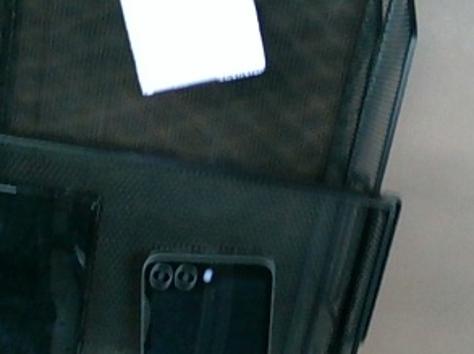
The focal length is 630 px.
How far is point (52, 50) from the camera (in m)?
0.433
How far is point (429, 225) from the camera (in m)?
0.481
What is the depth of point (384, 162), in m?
0.336
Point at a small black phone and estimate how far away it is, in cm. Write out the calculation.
Pixel: (207, 303)
Opposite edges: (142, 321), (270, 323)
Apparent size = sqrt((270 - 142)^2 + (323 - 321)^2) = 128 px
True size: about 6.9 cm
Distance from the camera = focal length * true size / apparent size = 630 * 6.9 / 128 = 34.0 cm
